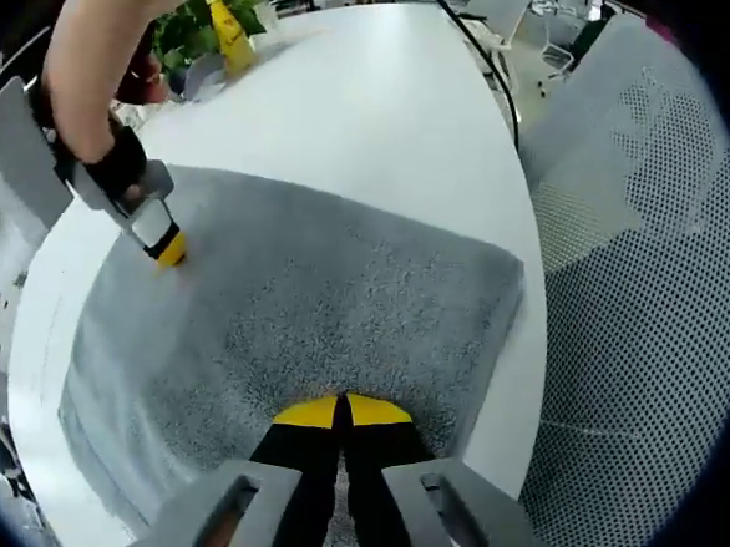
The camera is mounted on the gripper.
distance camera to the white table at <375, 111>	23 cm
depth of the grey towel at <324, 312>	13 cm
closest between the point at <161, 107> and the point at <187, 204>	the point at <187, 204>
